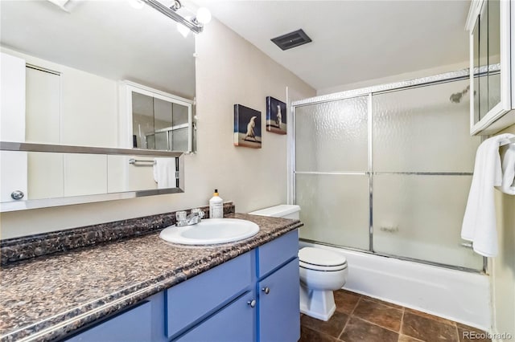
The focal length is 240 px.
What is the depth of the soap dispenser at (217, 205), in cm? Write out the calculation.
Edge pixels: (215, 188), (216, 218)
Physical span ≈ 18.7 cm
Span in the image = sqrt((216 - 215)^2 + (218 - 188)^2) = 30 px
Distance from the camera = focal length * physical span / span in the image = 240 * 18.7 / 30 = 149.6 cm
